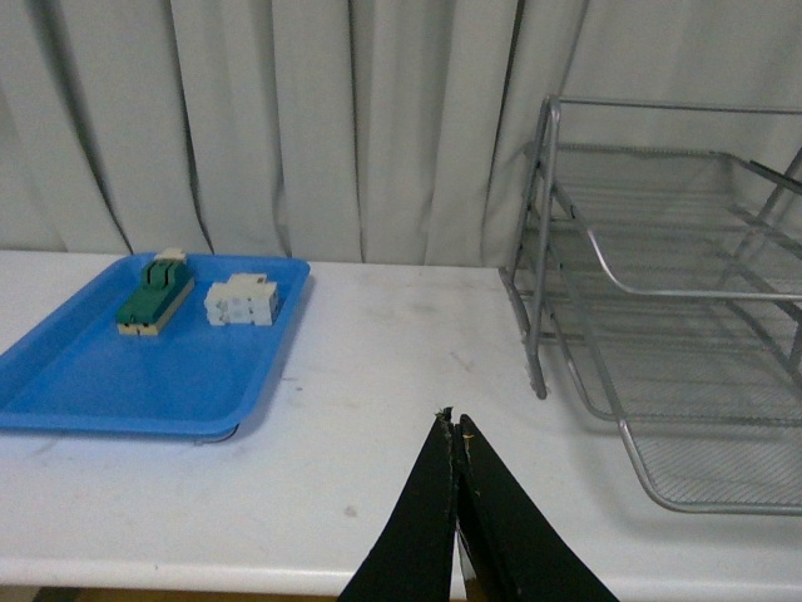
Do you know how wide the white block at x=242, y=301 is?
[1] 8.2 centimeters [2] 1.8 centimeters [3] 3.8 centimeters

[1]

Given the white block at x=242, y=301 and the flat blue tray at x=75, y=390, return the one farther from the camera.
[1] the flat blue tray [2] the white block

[2]

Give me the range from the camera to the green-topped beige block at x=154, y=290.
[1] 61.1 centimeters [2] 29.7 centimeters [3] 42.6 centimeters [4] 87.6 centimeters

[1]

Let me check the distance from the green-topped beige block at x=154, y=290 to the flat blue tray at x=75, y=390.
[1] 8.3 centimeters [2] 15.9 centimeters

[2]

